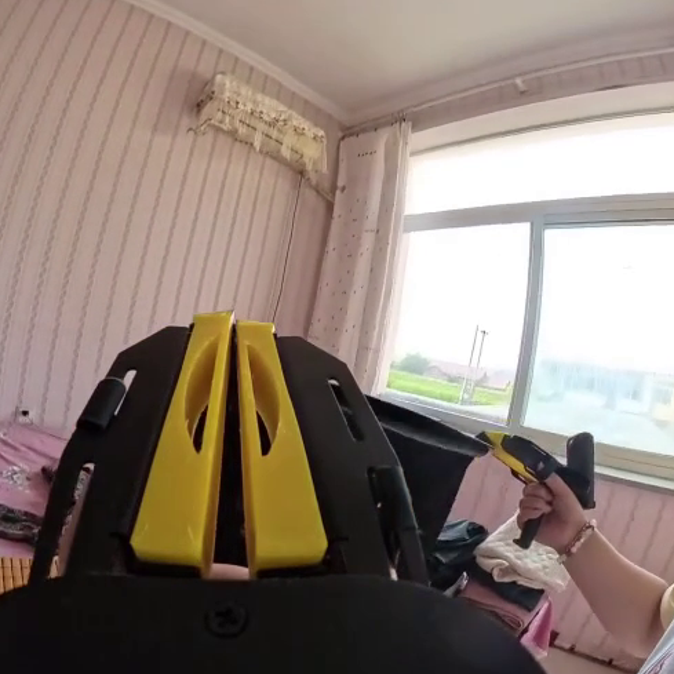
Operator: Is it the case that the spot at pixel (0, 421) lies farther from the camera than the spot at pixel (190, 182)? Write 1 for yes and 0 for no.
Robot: 0
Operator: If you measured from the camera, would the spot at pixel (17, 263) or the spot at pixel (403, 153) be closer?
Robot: That's the spot at pixel (17, 263).
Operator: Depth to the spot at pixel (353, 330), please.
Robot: The spot at pixel (353, 330) sits about 2.73 m away.
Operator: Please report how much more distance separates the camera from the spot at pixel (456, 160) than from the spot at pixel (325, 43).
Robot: The spot at pixel (456, 160) is 0.76 m farther back.
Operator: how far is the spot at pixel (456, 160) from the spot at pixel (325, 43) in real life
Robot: Just about 1.41 m.
